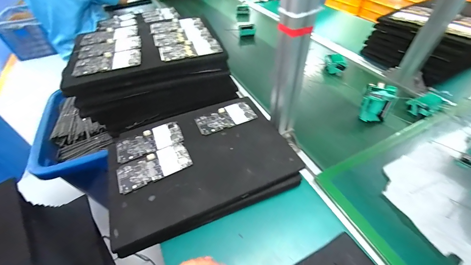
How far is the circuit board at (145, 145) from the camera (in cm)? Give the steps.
Edge pixels: (116, 154), (181, 130)
Physical size ≈ 14.6 cm
Apparent size = √((181 − 116)² + (154 − 130)²) = 69 px
Focal length ≈ 210 px
Distance from the camera = focal length × physical size ÷ apparent size = 210 × 14.6 ÷ 69 = 44.4 cm
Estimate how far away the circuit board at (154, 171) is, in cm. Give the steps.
Edge pixels: (117, 183), (188, 152)
Physical size ≈ 14.7 cm
Apparent size = √((188 − 117)² + (183 − 152)²) = 77 px
Distance from the camera = focal length × physical size ÷ apparent size = 210 × 14.7 ÷ 77 = 40.1 cm
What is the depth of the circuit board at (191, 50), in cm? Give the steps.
Edge pixels: (160, 56), (220, 45)
Physical size ≈ 13.9 cm
Apparent size = √((220 − 160)² + (56 − 45)²) = 61 px
Distance from the camera = focal length × physical size ÷ apparent size = 210 × 13.9 ÷ 61 = 47.9 cm
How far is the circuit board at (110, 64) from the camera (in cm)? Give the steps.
Edge pixels: (73, 68), (141, 56)
Physical size ≈ 14.6 cm
Apparent size = √((141 − 73)² + (68 − 56)²) = 69 px
Distance from the camera = focal length × physical size ÷ apparent size = 210 × 14.6 ÷ 69 = 44.4 cm
